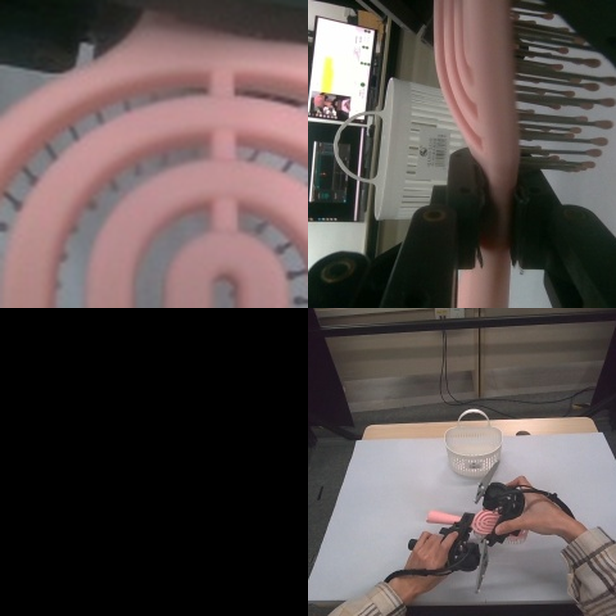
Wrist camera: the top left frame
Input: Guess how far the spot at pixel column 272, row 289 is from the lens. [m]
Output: roughly 0.065 m
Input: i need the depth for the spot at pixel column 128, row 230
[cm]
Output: roughly 6.9 cm
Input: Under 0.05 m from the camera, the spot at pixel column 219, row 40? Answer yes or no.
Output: no
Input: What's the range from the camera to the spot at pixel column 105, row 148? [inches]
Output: roughly 2.9 in
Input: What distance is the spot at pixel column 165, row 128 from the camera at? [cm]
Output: roughly 7.4 cm
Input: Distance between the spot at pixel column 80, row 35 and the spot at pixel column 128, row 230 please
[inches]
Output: roughly 1.8 in
